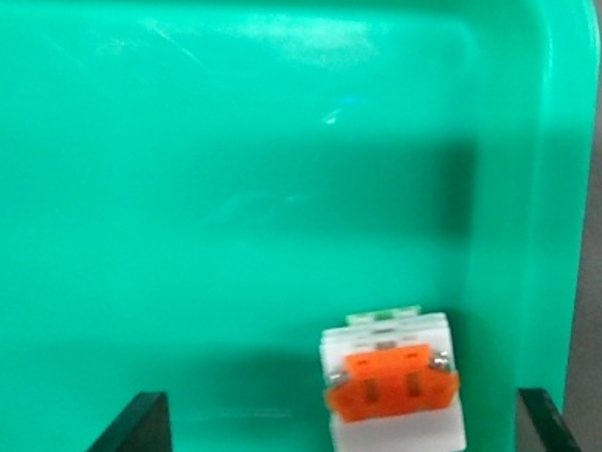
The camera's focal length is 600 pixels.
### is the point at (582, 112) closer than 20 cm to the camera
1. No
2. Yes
2

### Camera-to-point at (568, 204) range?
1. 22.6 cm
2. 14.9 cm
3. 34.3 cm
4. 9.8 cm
2

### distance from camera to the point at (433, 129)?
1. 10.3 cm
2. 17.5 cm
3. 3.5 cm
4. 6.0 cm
2

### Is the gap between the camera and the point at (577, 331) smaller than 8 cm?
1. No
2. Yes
1

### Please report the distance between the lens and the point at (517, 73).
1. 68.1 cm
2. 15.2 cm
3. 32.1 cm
2

